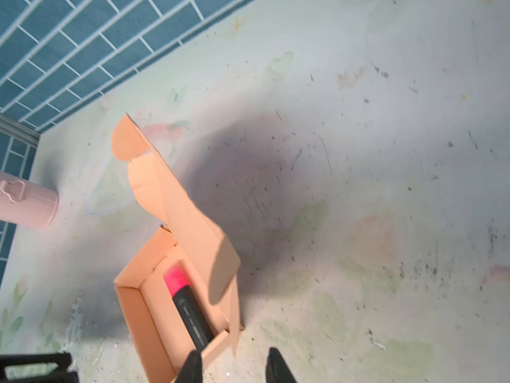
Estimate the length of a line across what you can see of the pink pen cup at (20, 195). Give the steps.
Real span ≈ 8.6 cm
Opposite edges: (12, 222), (25, 180)
Apparent span = √((25 - 12)² + (222 - 180)²) = 44 px
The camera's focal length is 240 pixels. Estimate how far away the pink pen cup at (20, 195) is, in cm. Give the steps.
Distance from the camera = focal length × real span / apparent span = 240 × 8.6 / 44 = 46.9 cm
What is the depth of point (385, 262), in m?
0.223
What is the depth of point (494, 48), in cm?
22.8
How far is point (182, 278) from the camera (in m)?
0.313
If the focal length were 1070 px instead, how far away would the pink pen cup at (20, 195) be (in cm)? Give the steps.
Distance from the camera = focal length × real span / apparent span = 1070 × 8.6 / 44 = 209.1 cm
